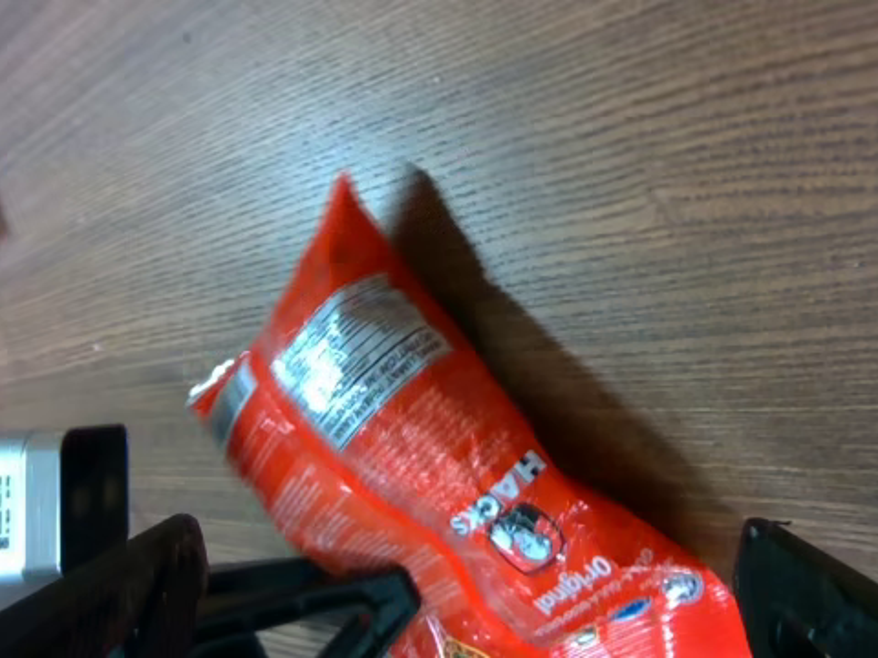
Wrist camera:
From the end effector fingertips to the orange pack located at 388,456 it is 62 mm.
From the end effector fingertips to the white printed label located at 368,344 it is 72 mm.
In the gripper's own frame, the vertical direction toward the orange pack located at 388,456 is down.
